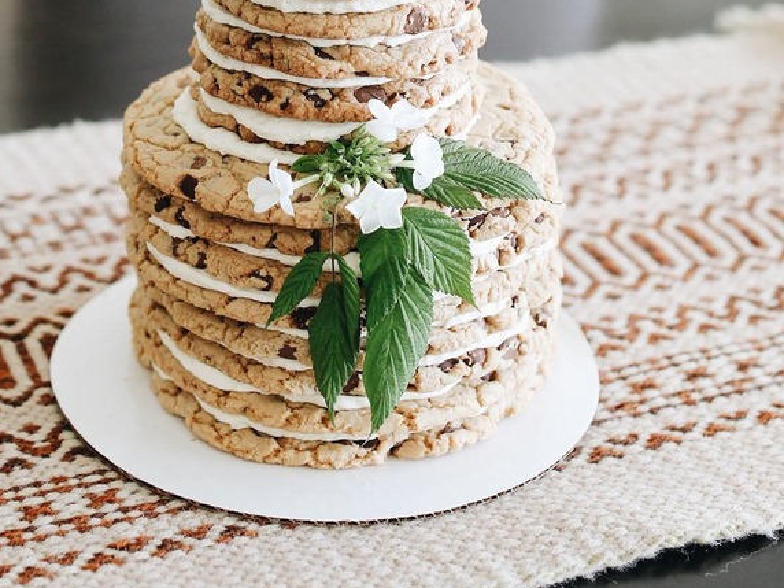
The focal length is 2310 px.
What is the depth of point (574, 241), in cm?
132.5
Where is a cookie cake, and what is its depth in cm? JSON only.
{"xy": [336, 115], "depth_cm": 103.8}
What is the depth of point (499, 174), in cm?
104.8
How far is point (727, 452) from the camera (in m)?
1.113
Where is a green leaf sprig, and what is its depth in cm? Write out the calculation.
Location: (391, 263)
Edge pixels: (331, 420), (451, 140)
Size in the image = √((451 - 331)² + (420 - 140)²) = 305 px
Real size ≈ 13.5 cm
Depth = focal length × real size / size in the image = 2310 × 13.5 / 305 = 102.2 cm
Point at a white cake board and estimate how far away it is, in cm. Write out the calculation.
Location: (302, 492)
Edge pixels: (63, 410), (557, 459)
Size in the image = √((557 - 63)² + (459 - 410)²) = 496 px
Real size ≈ 23.5 cm
Depth = focal length × real size / size in the image = 2310 × 23.5 / 496 = 109.4 cm
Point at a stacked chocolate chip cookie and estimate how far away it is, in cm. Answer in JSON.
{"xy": [291, 111], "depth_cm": 104.2}
